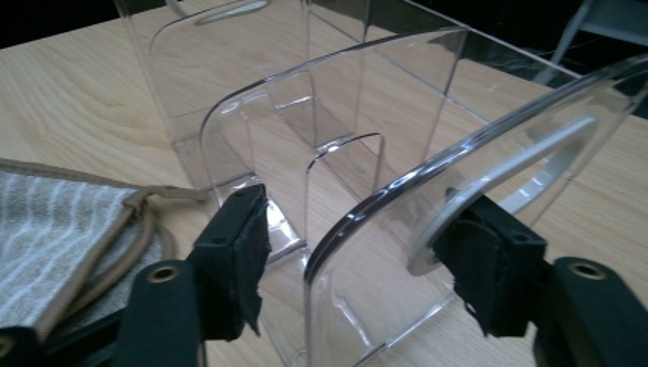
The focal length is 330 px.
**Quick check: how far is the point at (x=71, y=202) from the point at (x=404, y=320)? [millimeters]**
about 226 millimeters

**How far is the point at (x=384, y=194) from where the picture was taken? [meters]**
about 0.067 meters

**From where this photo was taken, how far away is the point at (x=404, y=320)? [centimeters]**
about 17.5 centimeters

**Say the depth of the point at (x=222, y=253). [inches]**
about 2.7 inches

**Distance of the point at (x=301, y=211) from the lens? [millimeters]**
about 244 millimeters

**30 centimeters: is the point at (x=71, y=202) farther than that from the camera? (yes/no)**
no

